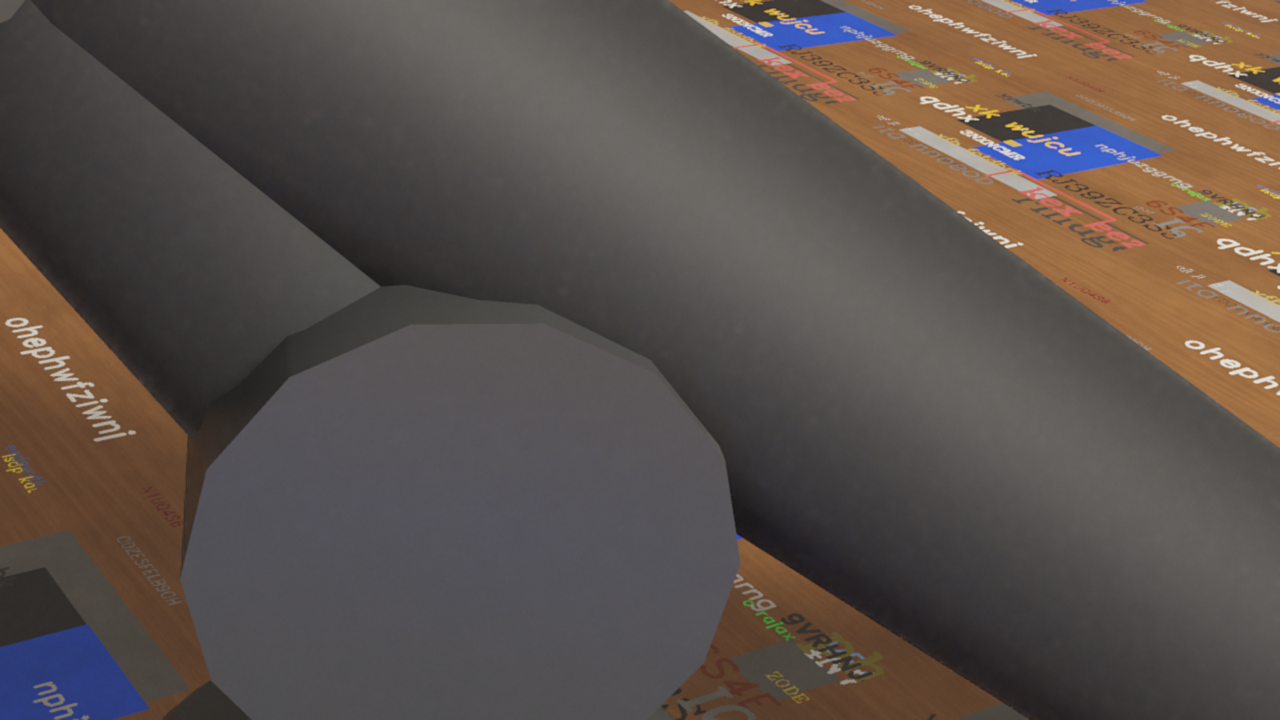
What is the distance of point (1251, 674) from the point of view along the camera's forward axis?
1.448 ft

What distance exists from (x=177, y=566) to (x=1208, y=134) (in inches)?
25.90

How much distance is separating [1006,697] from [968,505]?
6.4 centimetres

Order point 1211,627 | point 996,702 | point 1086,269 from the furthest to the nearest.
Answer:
point 1086,269
point 996,702
point 1211,627

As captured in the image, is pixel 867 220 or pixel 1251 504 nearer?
pixel 867 220

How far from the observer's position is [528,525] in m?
0.40

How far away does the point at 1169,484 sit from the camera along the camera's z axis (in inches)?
16.97

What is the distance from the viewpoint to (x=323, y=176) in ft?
1.23

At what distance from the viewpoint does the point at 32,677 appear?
580 mm

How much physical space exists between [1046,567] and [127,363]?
19.1 centimetres

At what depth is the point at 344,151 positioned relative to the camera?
37.3 centimetres

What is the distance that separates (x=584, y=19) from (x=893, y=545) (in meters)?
0.12

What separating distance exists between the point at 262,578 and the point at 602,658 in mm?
71

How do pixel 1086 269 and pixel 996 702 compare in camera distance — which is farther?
pixel 1086 269

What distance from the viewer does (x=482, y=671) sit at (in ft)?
1.36

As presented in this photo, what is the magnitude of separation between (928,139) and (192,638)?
556mm

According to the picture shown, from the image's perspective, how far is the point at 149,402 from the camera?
730mm

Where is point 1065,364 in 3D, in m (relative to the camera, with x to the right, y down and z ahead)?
(0.087, 0.001, 0.424)

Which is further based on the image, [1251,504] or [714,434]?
[1251,504]

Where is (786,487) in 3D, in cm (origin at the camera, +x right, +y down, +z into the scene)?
(2.9, 2.5, 41.4)

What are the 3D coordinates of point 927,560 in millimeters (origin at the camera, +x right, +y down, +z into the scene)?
(59, 41, 423)

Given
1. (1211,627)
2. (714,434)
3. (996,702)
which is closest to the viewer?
(714,434)

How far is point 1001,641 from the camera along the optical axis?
43.6 centimetres
